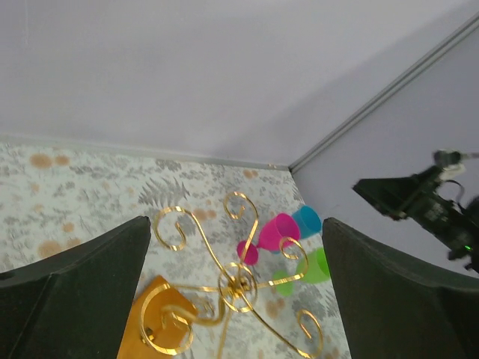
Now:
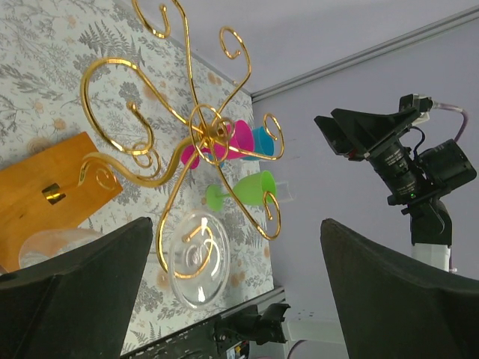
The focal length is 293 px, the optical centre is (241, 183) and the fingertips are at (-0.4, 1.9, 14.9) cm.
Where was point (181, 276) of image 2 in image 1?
out of view
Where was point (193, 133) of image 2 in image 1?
[224, 291]
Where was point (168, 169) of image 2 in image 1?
[219, 311]
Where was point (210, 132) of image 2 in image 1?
[238, 287]
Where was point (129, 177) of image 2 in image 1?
[196, 321]
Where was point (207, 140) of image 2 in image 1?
[237, 292]
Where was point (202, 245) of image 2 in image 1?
out of view
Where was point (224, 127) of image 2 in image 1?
[246, 280]
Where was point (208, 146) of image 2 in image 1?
[239, 296]
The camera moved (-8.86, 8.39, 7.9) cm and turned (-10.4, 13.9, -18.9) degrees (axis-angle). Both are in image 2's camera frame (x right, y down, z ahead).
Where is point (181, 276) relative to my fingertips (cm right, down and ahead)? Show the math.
Same point in image 1: out of view, so can't triangulate
Estimated depth ~ 19.1 cm
Right of the camera ~ -4.0 cm
Down from the camera ~ 6.2 cm
From the fingertips = (right, down, depth) - fingertips = (-4.0, 6.2, 19.1) - (-0.4, 1.9, 14.9) = (-3.6, 4.3, 4.2) cm
If I closed now, would that point be between the fingertips? no
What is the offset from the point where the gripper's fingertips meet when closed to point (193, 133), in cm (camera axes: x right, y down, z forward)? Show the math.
Same point in image 1: (224, 291)
Lens distortion: small
Corrected for the turn = (224, 291) rotated by (10.4, -13.9, 18.9) degrees = (127, 216)
Parallax in y = 216 - 133 = 83 px
Pixels from centre = 216 - 183 = 33 px
Depth = (focal length * move down - pixels from centre * move ahead) / parallax = (293 * 8.39 - 33 * 7.9) / 83 = (2458.27 - 260.7) / 83 = 2197.57 / 83 = 26.5 cm
Right of the camera = (x - centre x) * depth / focal length = (193 - 241) * 26.5 / 293 = -4.3 cm
Down from the camera = (y - centre y) * depth / focal length = (133 - 183) * 26.5 / 293 = -4.5 cm
From the fingertips = (right, down, depth) - fingertips = (-4.3, -4.5, 26.5) - (-0.4, 1.9, 14.9) = (-3.9, -6.4, 11.6) cm
If I closed now, would that point be between the fingertips? no
